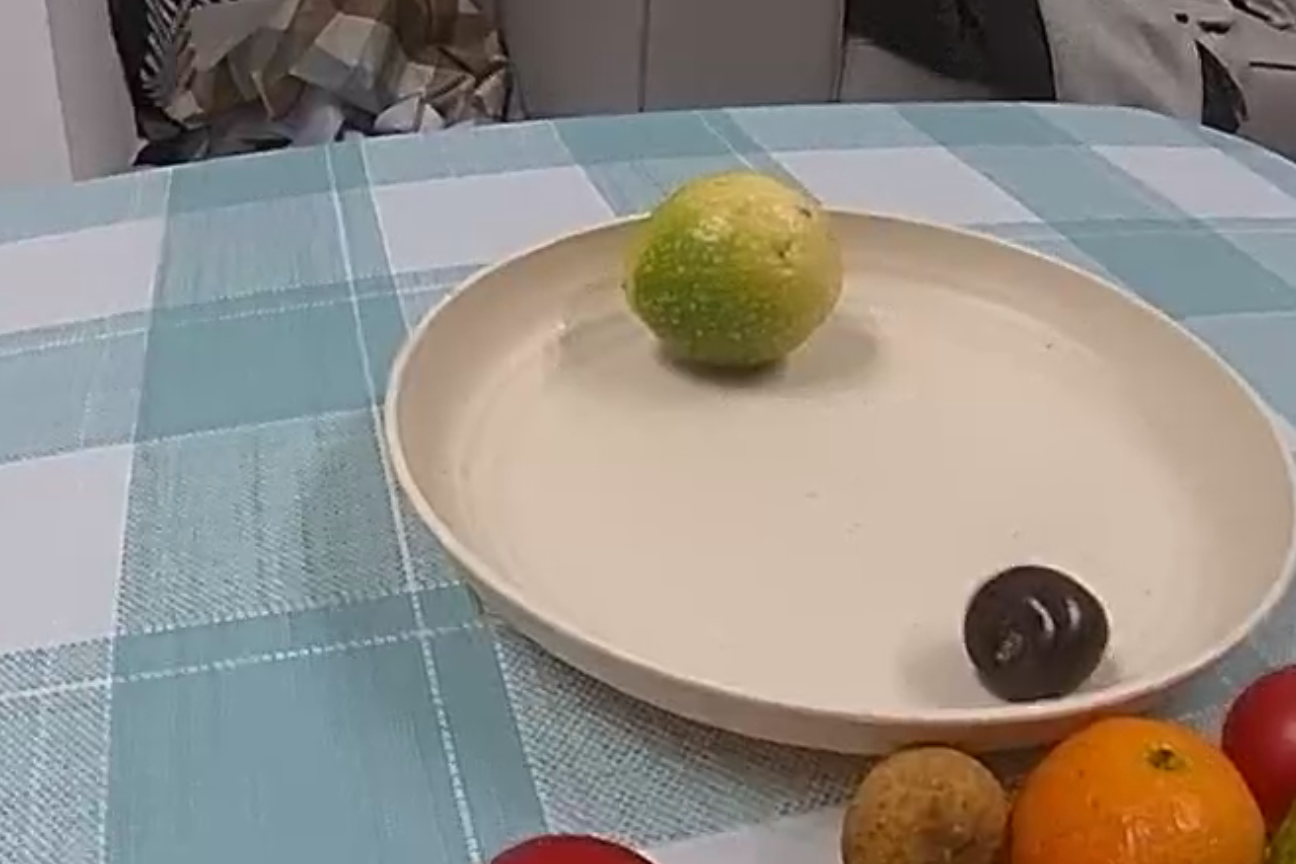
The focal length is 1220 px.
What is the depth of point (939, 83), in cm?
100.3
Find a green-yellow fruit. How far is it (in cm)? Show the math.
Position in the image: (730, 265)
Endpoints: (662, 343), (807, 198)
Size in pixels = sqrt((807 - 662)**2 + (343 - 198)**2) = 205 px
Real size ~ 4.9 cm
Distance from the camera = focal length * real size / size in pixels = 1220 * 4.9 / 205 = 29.2 cm
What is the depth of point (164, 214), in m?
0.397
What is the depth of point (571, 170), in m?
0.422
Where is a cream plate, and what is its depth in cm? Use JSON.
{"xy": [764, 551], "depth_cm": 24.6}
